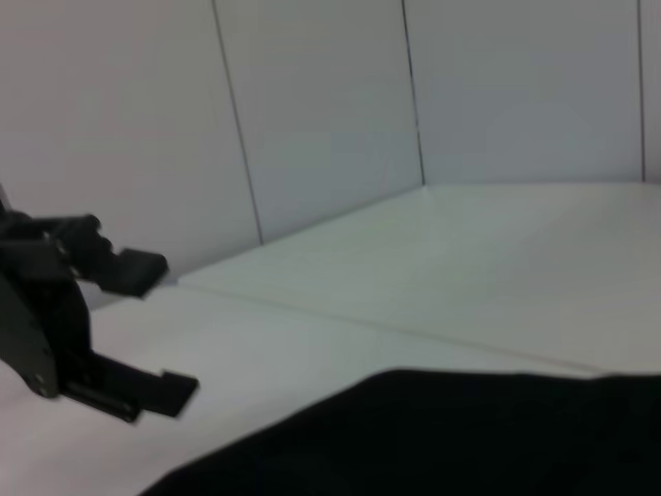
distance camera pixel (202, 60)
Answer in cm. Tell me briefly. Around 88.8 cm.
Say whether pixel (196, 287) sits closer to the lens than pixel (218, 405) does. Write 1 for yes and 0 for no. 0
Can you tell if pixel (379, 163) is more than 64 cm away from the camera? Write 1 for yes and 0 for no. 1
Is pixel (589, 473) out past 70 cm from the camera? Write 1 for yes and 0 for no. 0
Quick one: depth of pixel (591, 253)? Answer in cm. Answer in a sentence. I'd say 67.6 cm.
